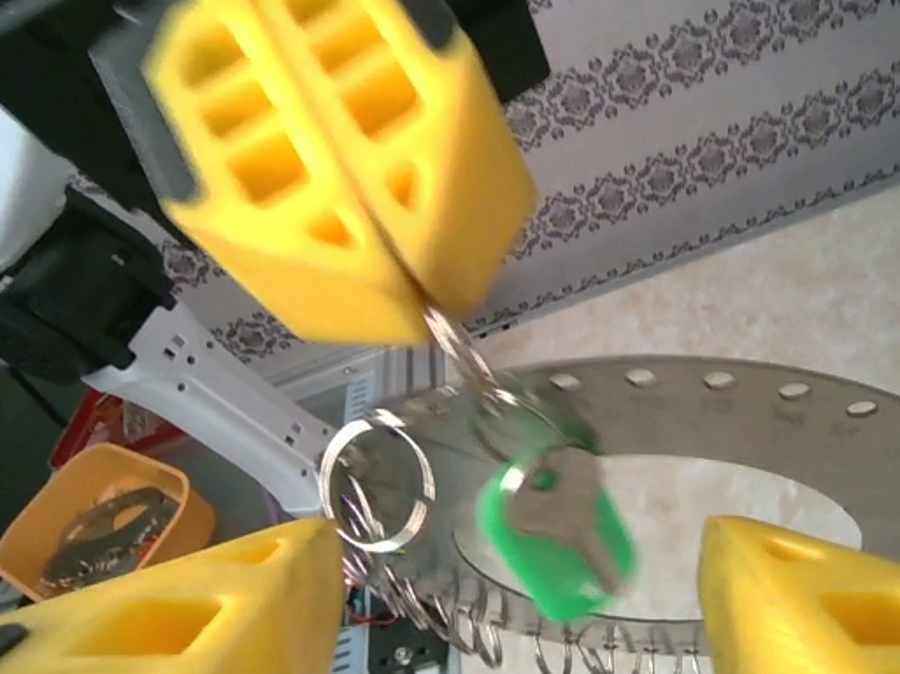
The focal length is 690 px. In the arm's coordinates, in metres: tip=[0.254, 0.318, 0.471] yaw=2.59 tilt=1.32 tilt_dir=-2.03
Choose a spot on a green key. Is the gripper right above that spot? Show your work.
Green key: at (550, 520)
Going straight down, the gripper lands at: (566, 610)
Offset right in the image ≈ 0.001 m
Offset up in the image ≈ 0.010 m
Image right, in the arm's axes = (cos(yaw), sin(yaw)) = (cos(2.59), sin(2.59)) = (-0.852, 0.524)
Image up, in the arm's axes = (-sin(yaw), cos(yaw)) = (-0.524, -0.852)
Move = offset right × image right + offset up × image up = 0.001 × (-0.852, 0.524) + 0.010 × (-0.524, -0.852) = (-0.006, -0.008) m
Goal = tip + move = (0.254, 0.318) + (-0.006, -0.008) = (0.248, 0.310) m
Distance to move = √((-0.006)² + (-0.008)²) = 0.010 m
Lined up (within 0.02 m)? 0.010 < 0.02, so yes
